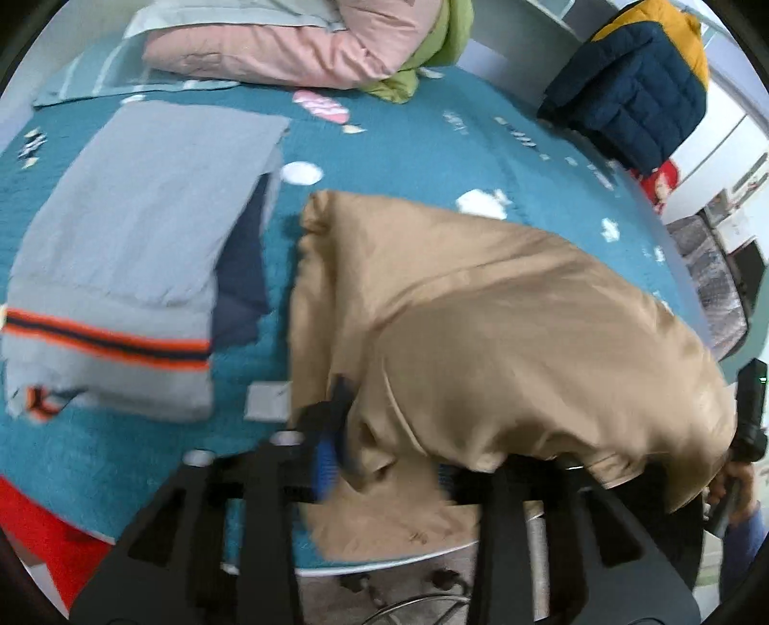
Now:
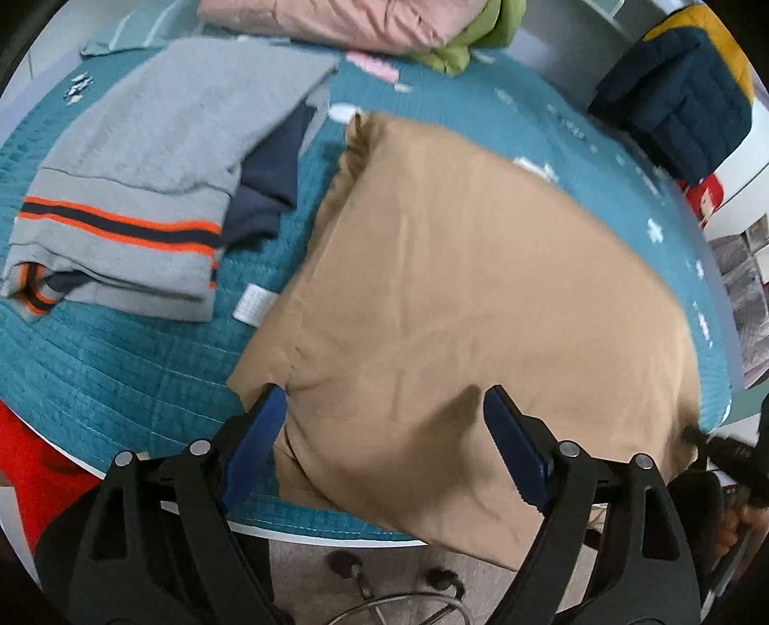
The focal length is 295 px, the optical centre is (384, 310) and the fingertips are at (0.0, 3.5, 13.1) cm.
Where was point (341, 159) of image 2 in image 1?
[305, 241]
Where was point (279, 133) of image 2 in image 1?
[240, 226]
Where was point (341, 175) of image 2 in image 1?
[308, 261]
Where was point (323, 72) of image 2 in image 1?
[275, 142]
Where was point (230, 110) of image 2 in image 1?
[191, 207]
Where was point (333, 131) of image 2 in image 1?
[289, 197]
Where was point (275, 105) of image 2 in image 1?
[232, 198]
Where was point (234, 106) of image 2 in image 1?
[195, 203]
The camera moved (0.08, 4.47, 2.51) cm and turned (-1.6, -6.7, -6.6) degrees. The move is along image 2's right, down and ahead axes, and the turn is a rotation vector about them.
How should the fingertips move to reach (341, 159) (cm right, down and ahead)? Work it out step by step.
Match in image 1: (305, 241)
Lens distortion: too large to triangulate
Depth by eye ≈ 18.6 cm
Right of the camera ≈ -3.0 cm
Down from the camera ≈ -10.6 cm
From the fingertips = (right, down, depth) - fingertips = (-3.0, -10.6, 18.6) - (0.0, 3.5, 13.1) = (-3.0, -14.1, 5.5) cm
Between the fingers? no
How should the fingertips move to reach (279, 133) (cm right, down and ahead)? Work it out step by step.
Match in image 1: (240, 226)
Lens distortion: too large to triangulate
Depth by eye ≈ 15.9 cm
Right of the camera ≈ -6.9 cm
Down from the camera ≈ -11.6 cm
From the fingertips = (right, down, depth) - fingertips = (-6.9, -11.6, 15.9) - (0.0, 3.5, 13.1) = (-6.9, -15.1, 2.8) cm
Between the fingers? no
